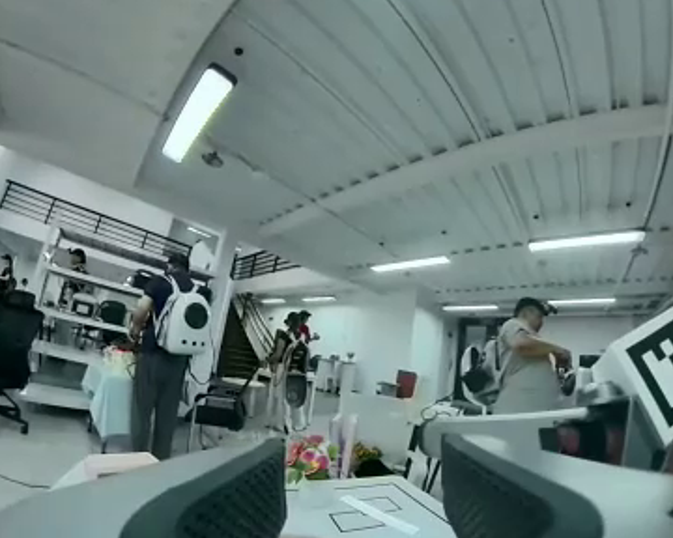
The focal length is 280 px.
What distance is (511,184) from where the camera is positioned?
2.336m

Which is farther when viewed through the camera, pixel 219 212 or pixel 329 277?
pixel 329 277

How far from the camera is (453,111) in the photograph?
181.9cm

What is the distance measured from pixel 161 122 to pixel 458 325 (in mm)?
5061

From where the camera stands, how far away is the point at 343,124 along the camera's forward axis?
2.144 m

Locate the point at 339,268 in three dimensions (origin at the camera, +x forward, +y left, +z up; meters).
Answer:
(4.664, -0.043, 0.019)

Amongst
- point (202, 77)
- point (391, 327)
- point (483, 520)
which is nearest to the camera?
point (483, 520)

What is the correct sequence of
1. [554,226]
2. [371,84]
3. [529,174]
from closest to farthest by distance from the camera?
[371,84] → [529,174] → [554,226]

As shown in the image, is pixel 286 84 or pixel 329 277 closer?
pixel 286 84

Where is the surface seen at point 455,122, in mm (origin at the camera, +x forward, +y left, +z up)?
(1910, -850, 1118)

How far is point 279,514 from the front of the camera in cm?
7.4

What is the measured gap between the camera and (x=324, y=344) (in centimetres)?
477.7

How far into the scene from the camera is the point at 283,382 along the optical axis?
3.207 metres

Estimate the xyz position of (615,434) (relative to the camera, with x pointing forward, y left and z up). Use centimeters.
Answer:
(9.0, -14.7, -8.3)

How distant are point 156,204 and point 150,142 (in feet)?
3.326

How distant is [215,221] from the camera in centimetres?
365.9

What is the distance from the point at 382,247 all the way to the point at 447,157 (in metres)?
2.006

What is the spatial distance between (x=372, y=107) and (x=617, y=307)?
5.197m

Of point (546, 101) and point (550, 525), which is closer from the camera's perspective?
point (550, 525)

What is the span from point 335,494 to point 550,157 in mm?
2665

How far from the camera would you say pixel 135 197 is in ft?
9.932

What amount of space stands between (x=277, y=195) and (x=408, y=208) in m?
1.482

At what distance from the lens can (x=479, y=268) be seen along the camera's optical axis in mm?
4067
